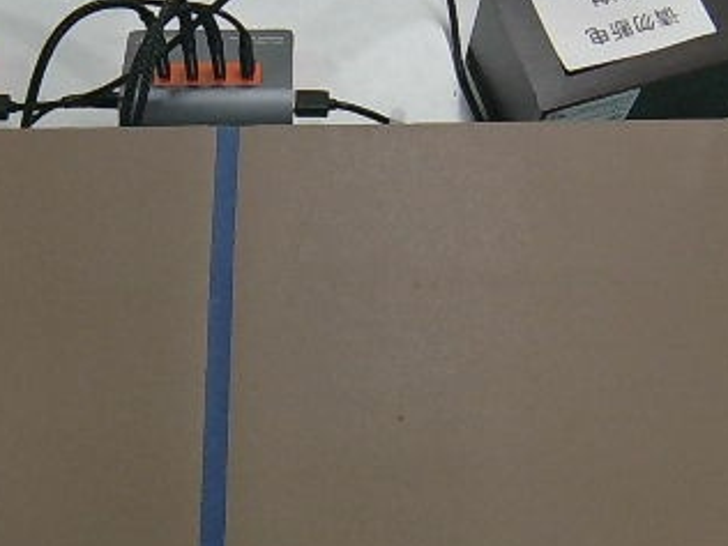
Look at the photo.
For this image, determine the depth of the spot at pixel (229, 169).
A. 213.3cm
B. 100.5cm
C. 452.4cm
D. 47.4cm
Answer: D
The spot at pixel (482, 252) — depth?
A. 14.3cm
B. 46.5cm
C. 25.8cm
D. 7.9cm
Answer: B
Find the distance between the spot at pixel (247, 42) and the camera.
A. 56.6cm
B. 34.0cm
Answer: A
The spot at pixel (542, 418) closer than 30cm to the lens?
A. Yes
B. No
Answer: B
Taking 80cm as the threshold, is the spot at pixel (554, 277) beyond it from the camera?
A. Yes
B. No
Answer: B
